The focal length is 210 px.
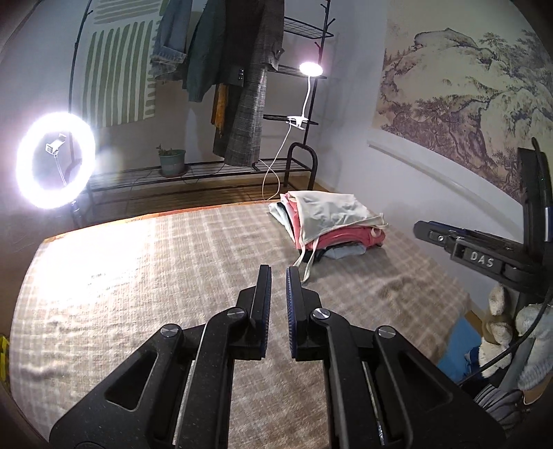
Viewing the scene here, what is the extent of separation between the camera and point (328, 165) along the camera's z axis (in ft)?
5.556

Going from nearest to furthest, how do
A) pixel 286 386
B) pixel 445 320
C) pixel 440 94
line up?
pixel 286 386
pixel 445 320
pixel 440 94

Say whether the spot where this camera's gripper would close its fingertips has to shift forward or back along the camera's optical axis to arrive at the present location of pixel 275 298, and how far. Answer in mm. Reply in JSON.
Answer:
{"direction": "forward", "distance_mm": 243}

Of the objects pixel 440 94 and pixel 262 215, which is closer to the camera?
pixel 262 215

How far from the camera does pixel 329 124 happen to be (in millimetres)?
1590

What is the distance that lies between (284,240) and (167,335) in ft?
1.548

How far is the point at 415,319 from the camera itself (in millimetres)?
345

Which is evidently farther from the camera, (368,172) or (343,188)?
(343,188)

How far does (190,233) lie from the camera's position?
0.500 meters

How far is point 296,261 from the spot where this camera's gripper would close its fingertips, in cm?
32.9

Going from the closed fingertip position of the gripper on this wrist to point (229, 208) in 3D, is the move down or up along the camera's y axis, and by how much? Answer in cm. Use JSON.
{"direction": "up", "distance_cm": 6.5}

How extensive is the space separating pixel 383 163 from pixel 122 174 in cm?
159.8

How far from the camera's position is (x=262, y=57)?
705 millimetres

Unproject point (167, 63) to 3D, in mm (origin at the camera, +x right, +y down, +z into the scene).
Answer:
(-422, -597, 570)

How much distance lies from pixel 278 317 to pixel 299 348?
0.982 feet

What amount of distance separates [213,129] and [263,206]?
1018mm

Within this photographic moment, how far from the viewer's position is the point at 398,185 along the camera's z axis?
1.126 m

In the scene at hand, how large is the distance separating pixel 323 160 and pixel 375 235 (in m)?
1.345

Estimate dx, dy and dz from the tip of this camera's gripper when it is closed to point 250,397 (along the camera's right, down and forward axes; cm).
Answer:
(-3.6, 20.8, 8.1)

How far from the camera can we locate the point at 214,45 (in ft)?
2.025

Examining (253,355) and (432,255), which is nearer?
(253,355)

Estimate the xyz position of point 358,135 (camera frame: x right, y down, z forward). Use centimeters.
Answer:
(56.9, -57.8, 133.5)

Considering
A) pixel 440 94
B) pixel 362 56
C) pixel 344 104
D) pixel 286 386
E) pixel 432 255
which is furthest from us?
pixel 344 104

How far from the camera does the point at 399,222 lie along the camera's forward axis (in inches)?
45.63

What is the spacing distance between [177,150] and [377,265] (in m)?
1.093

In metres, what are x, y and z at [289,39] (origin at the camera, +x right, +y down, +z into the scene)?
(0.087, -1.343, 1.180)

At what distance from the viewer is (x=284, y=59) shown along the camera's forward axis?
1.259 metres
